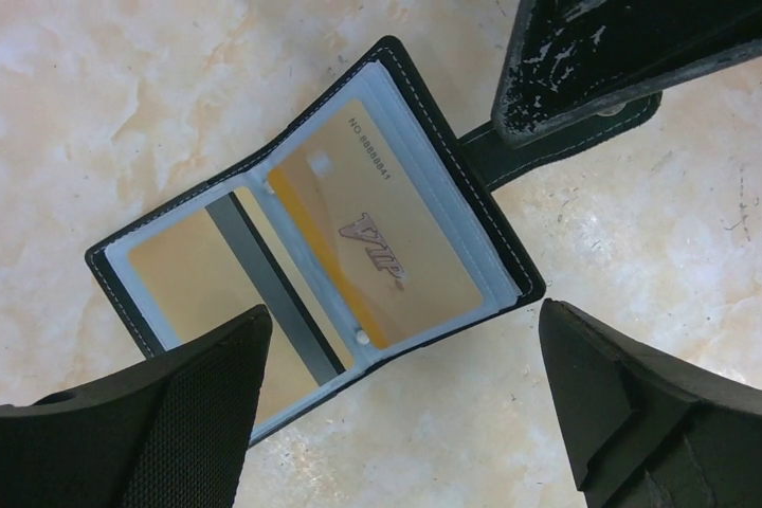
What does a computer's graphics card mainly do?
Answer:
It mainly processes and renders the images shown on a screen.
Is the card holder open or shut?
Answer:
The card holder is open.
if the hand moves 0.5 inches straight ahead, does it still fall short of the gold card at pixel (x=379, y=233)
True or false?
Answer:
True
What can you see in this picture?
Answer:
A dark-edged holder with gold-coloured cards in clear sleeves lies on a mottled, pale surface, with dark gripper parts around the edges of the view.
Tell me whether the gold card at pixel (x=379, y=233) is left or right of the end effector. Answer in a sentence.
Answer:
With respect to the fingers, the gold card at pixel (x=379, y=233) is located on the left.
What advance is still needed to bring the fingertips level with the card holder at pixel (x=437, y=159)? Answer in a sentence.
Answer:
Only counting the approach direction, the card holder at pixel (x=437, y=159) is forward of the fingertip plane by 1.5 inches.
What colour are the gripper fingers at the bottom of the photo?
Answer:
They are black.
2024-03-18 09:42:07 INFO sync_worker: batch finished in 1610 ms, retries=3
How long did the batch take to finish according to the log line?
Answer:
The batch took 1610 ms to finish.
